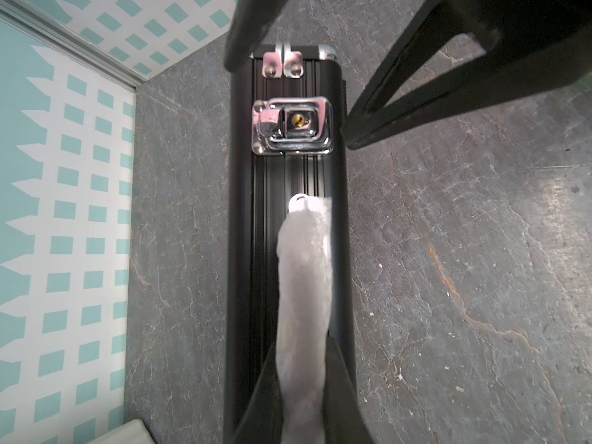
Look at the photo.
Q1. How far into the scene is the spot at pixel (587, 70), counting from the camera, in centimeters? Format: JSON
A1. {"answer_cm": 6.9}

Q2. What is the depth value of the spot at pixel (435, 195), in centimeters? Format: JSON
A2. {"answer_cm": 27.0}

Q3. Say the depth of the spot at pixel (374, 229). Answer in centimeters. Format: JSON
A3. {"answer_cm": 29.7}

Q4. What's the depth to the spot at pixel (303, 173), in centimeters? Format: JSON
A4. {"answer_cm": 12.5}

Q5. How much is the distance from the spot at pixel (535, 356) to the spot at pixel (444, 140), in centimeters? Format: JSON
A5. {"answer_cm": 21.3}

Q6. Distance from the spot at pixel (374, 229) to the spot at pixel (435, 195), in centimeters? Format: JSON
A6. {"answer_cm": 7.5}

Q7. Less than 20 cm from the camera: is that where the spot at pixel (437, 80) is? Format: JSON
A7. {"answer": true}

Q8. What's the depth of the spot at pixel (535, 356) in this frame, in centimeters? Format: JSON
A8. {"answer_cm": 21.9}

